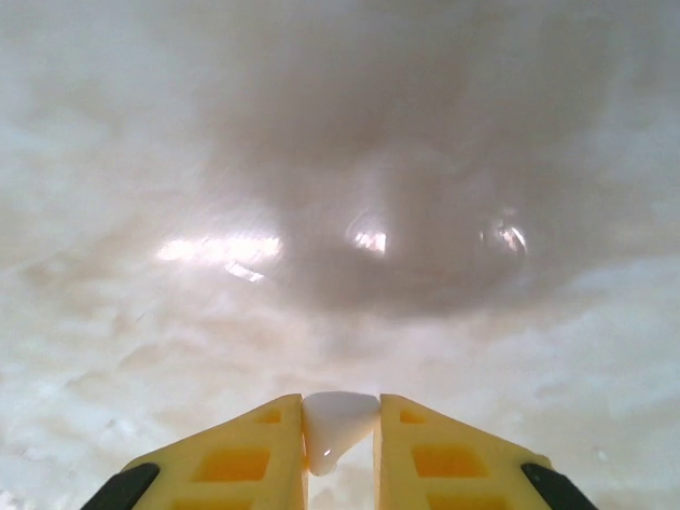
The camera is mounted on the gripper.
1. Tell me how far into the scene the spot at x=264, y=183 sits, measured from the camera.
~85 millimeters
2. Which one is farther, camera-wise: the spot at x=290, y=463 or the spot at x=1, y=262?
the spot at x=1, y=262
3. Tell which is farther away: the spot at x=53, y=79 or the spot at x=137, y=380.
the spot at x=137, y=380
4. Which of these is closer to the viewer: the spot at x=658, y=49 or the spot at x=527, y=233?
the spot at x=658, y=49
